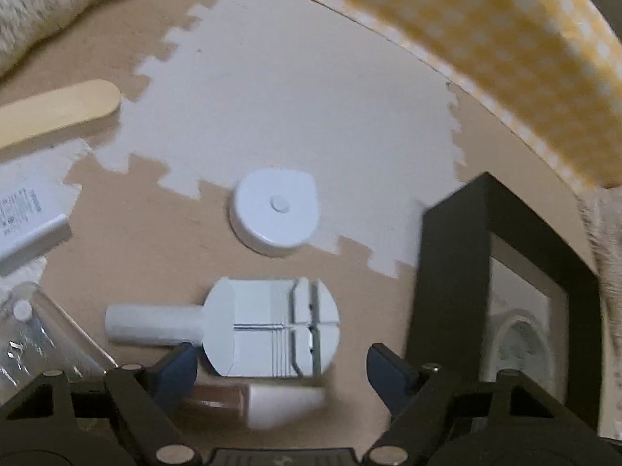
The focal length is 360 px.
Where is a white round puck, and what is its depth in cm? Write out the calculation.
Pixel: (276, 213)
Edges: (230, 215), (318, 204)
Span in pixels = √((318 - 230)² + (215 - 204)²) = 89 px
Actual span ≈ 5.3 cm
Distance from the camera = focal length · actual span / span in pixels = 360 · 5.3 / 89 = 21.4 cm
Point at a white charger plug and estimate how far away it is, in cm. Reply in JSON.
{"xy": [22, 227], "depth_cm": 14.1}
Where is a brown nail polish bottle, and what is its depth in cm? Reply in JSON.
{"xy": [254, 401], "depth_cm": 15.2}
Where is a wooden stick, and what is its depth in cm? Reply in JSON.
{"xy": [22, 131], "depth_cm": 16.1}
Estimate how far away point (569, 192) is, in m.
0.448
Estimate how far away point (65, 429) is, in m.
0.061
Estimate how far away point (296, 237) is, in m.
0.203
